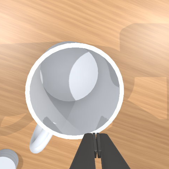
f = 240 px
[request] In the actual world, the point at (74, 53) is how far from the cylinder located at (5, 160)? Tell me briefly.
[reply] It comes to 0.138 m.
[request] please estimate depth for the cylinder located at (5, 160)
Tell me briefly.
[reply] Its depth is about 0.256 m.
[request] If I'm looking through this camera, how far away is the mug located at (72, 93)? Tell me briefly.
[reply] The camera is 0.267 m from the mug located at (72, 93).
